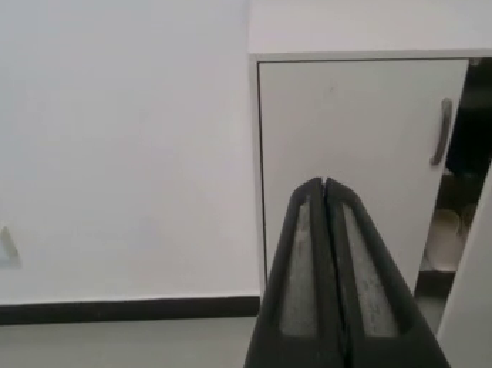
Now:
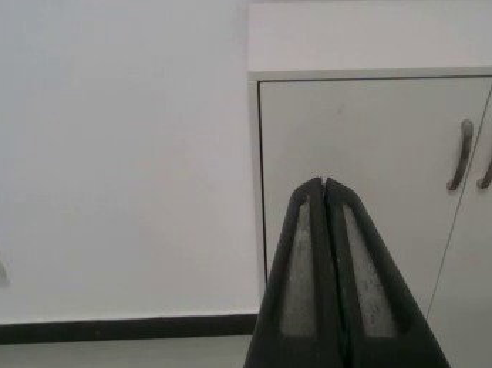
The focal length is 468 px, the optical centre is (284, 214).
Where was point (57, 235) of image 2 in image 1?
[68, 217]
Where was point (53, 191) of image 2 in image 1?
[65, 174]
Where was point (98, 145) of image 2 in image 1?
[108, 131]
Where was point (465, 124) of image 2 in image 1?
[445, 103]
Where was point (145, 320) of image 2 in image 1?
[150, 301]
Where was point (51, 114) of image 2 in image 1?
[65, 101]
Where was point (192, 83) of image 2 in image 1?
[197, 71]
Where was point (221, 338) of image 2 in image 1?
[223, 320]
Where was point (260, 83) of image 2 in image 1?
[260, 63]
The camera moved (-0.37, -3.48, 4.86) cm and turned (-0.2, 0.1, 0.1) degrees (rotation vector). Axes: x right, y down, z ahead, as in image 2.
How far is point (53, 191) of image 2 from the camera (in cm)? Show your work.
Match in image 1: (65, 174)
Lens distortion: small
Without the rotation = (65, 174) rotated by (0.2, -0.1, -0.1) degrees = (64, 173)
Parallax in y = 173 - 191 = -18 px
Pixels from centre = 173 - 214 = -41 px
Depth = (focal length * move down - pixels from centre * move ahead) / parallax = (468 * (-3.48) - (-41) * 4.86) / (-18) = (-1628.64 - (-199.26)) / (-18) = -1429.38 / (-18) = 79.4 cm
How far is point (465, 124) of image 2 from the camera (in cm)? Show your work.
Match in image 1: (445, 103)
Lens distortion: small
Without the rotation = (445, 103) rotated by (0.2, -0.1, -0.1) degrees = (444, 101)
Parallax in y = 101 - 124 = -23 px
Pixels from centre = 101 - 214 = -113 px
Depth = (focal length * move down - pixels from centre * move ahead) / parallax = (468 * (-3.48) - (-113) * 4.86) / (-23) = (-1628.64 - (-549.18)) / (-23) = -1079.46 / (-23) = 46.9 cm
